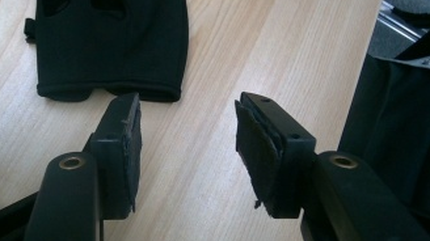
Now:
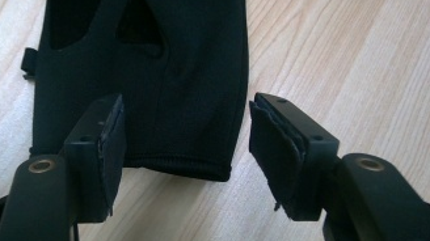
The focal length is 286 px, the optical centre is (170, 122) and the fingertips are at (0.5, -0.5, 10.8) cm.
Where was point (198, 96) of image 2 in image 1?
[153, 44]
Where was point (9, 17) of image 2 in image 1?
out of view
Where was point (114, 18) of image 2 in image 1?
out of view
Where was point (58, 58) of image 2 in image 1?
[51, 23]
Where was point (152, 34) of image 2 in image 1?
[117, 4]
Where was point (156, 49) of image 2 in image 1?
[120, 13]
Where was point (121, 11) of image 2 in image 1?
out of view
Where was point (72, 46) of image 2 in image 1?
[60, 14]
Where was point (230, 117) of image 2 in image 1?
[176, 55]
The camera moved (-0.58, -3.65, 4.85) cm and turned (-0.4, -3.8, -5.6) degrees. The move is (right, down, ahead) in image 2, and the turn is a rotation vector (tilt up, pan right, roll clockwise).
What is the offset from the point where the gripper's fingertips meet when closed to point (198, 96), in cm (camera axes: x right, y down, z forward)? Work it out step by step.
In image 1: (153, 44)
Lens distortion: small
Corrected for the turn = (153, 44) rotated by (0.4, 3.8, 5.6) degrees = (180, 42)
Parallax in y = 42 − 96 = -54 px
Pixels from centre = 42 − 122 = -80 px
Depth = (focal length × move down − pixels from centre × move ahead) ÷ parallax = (286 × (-3.65) − (-80) × 4.85) ÷ (-54) = (-1043.9 − (-388)) ÷ (-54) = -655.9 ÷ (-54) = 12.1 cm
Right of the camera = (x − centre x) × depth ÷ focal length = (198 − 170) × 12.1 ÷ 286 = 1.2 cm
Down from the camera = (y − centre y) × depth ÷ focal length = (96 − 122) × 12.1 ÷ 286 = -1.1 cm
From the fingertips = (right, down, depth) − fingertips = (1.2, -1.1, 12.1) − (0.5, -0.5, 10.8) = (0.7, -0.6, 1.3) cm
Is that point where the fingertips would close? maybe
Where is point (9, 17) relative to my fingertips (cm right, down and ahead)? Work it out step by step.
In image 1: out of view, so can't triangulate
Depth ≈ 13.5 cm
Right of the camera = (x − centre x) × depth ÷ focal length = (9 − 170) × 13.5 ÷ 286 = -7.6 cm
Down from the camera = (y − centre y) × depth ÷ focal length = (17 − 122) × 13.5 ÷ 286 = -5.0 cm
From the fingertips = (right, down, depth) − fingertips = (-7.6, -5.0, 13.5) − (0.5, -0.5, 10.8) = (-8.1, -4.5, 2.7) cm
Is that point where the fingertips would close? no
